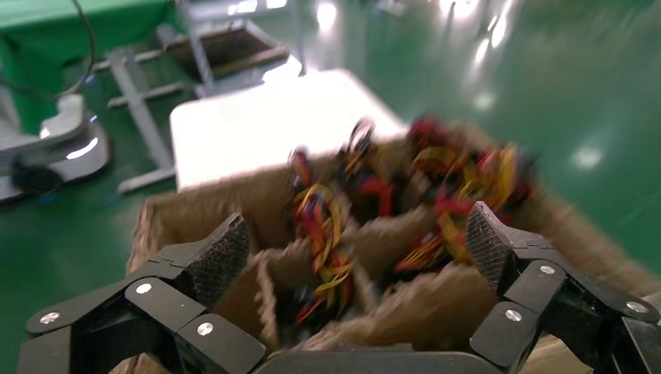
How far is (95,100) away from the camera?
2.418 meters

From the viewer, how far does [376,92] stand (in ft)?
7.351

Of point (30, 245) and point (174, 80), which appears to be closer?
point (30, 245)

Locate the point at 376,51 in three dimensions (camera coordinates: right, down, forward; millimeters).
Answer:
(340, -1094, 2667)

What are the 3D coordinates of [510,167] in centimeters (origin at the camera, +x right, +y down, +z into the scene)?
(16.2, -2.1, 30.9)

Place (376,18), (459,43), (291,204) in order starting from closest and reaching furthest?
(291,204) → (459,43) → (376,18)

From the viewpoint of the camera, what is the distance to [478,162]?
37.6cm

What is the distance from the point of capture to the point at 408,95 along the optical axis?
219.1cm

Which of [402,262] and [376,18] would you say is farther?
[376,18]

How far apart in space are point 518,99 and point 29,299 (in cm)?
264.6

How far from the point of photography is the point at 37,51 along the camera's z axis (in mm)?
1126

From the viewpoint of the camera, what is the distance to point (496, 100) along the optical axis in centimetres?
209.2

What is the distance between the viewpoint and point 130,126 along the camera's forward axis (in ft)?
6.943

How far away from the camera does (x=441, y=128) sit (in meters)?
0.379

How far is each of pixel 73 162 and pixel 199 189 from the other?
1.746 m

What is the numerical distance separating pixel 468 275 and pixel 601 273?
0.106 m

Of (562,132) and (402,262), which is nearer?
(402,262)

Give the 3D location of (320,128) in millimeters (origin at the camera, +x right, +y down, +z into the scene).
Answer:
(-32, -165, 894)

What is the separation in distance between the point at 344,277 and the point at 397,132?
600 mm

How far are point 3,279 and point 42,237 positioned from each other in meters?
0.210

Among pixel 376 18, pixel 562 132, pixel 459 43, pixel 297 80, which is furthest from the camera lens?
pixel 376 18

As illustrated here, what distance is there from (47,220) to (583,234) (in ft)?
6.669

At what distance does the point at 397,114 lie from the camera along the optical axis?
80.64 inches
